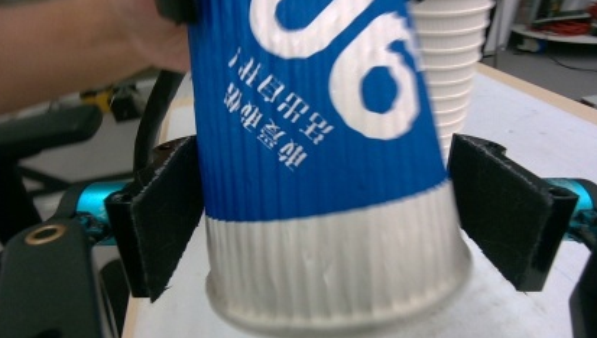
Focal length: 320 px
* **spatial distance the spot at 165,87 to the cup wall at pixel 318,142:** 19.6 cm
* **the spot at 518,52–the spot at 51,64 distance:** 285.3 cm
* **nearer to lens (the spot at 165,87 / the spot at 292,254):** the spot at 292,254
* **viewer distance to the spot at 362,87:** 7.7 cm
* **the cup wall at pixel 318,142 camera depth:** 7.9 cm
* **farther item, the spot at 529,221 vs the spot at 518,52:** the spot at 518,52
